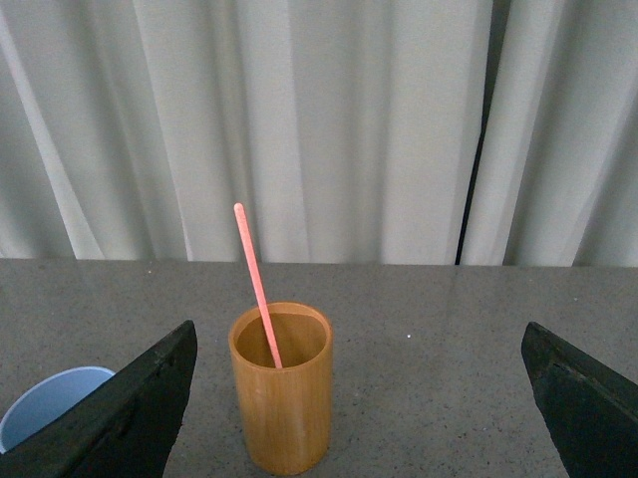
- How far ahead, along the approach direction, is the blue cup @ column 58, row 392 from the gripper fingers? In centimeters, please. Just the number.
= 12.9
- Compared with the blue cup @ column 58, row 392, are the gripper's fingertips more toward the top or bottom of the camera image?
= top
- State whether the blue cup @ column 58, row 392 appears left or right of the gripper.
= left
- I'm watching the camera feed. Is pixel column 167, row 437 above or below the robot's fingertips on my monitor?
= below
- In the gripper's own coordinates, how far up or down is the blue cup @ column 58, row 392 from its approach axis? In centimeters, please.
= down 18.2
